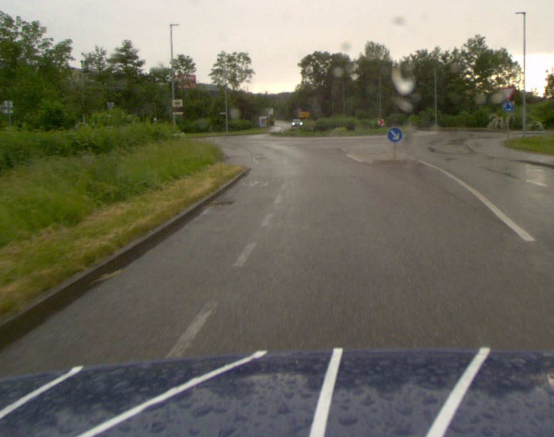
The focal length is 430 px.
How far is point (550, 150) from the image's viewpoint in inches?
708

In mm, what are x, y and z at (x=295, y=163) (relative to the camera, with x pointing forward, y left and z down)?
(18542, -904, -2337)

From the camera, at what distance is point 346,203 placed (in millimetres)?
9035

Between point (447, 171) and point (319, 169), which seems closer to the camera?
point (447, 171)

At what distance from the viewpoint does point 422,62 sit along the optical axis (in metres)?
56.9

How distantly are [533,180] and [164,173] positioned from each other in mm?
9615

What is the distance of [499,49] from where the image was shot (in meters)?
58.7

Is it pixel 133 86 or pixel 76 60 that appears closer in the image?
pixel 76 60

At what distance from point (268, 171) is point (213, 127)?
177 ft

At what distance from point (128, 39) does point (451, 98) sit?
54514mm

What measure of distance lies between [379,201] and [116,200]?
5.10m

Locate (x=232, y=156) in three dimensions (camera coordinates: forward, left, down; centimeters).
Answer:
(2236, 210, -319)

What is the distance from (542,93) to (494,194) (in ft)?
193

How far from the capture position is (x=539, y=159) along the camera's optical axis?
15629 millimetres

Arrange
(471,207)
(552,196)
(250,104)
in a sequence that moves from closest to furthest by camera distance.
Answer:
(471,207), (552,196), (250,104)

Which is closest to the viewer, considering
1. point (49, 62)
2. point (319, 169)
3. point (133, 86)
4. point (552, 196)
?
point (552, 196)

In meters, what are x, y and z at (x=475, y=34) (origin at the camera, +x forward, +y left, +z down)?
(52.04, -26.94, -24.43)

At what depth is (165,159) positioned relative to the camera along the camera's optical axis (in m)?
11.8

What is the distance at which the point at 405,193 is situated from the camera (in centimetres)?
963

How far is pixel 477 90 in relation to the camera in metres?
51.7

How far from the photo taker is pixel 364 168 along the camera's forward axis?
1502 centimetres

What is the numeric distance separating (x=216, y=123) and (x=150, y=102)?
17.0m

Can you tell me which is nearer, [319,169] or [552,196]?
[552,196]
